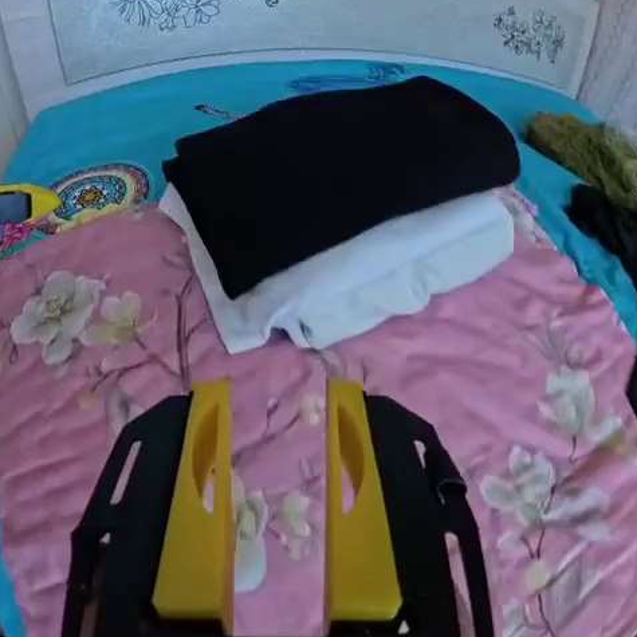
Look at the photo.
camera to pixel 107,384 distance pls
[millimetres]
301 mm.
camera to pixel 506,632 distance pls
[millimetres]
232 mm.
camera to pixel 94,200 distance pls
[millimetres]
472 mm.
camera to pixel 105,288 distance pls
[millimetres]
360 mm.
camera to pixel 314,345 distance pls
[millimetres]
344 mm.
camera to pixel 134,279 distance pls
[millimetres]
371 mm.
